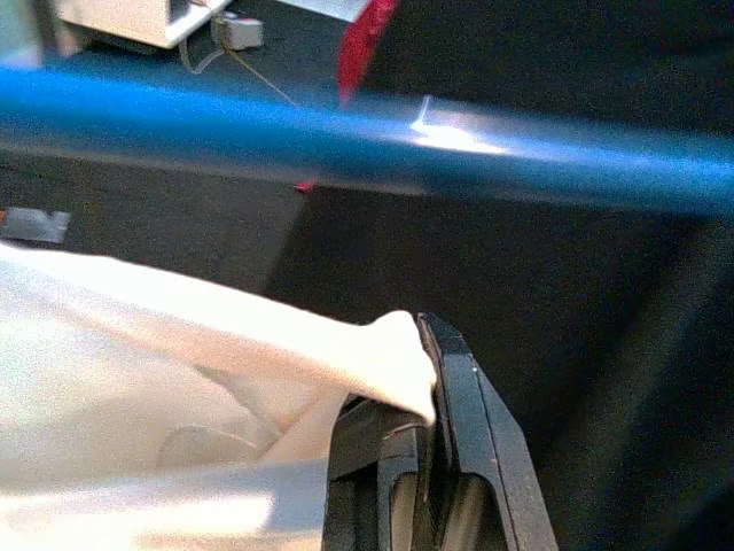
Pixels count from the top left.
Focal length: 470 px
Operator: What is the Euclidean distance between pixel (367, 503) and pixel (439, 348) (centimetres)? Roughly is fine. Use a full sentence.
Robot: Measured point to point, pixel (367, 503) and pixel (439, 348) are 3 cm apart.
Operator: What's the camera's distance to pixel (306, 356) (centimetres)? Roughly is fine. Use a full sentence.
Robot: The distance from the camera to pixel (306, 356) is 8 cm.
Operator: what depth is pixel (470, 373) at
Use centimetres. Roughly is fine. Use a full sentence.
Robot: The picture puts pixel (470, 373) at a depth of 8 cm.
Operator: In this picture, how far from the camera is pixel (426, 379) (centimetres)? Roughly is fine. Use a full sentence.
Robot: Pixel (426, 379) lies at roughly 8 cm from the camera.
Operator: please estimate depth for pixel (392, 513)
Use centimetres. Roughly is fine. Use a full sentence.
Robot: As far as I can tell, pixel (392, 513) is 6 cm from the camera.
Operator: Guess how far pixel (367, 503) is from the lens. Use centimetres. Roughly is fine. Use a full sentence.
Robot: Looking through the camera, pixel (367, 503) is about 6 cm away.
